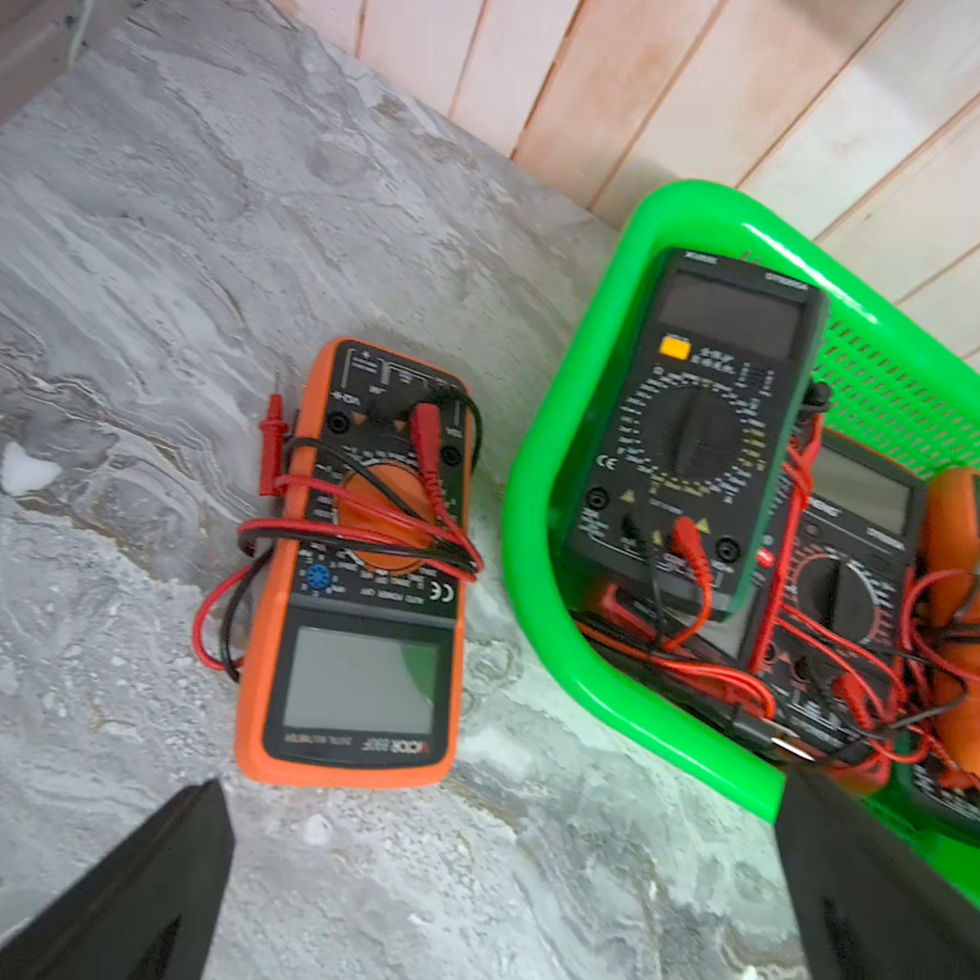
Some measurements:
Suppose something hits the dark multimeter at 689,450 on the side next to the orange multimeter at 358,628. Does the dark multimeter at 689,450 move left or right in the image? right
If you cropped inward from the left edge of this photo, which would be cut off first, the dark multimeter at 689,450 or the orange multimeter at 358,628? the orange multimeter
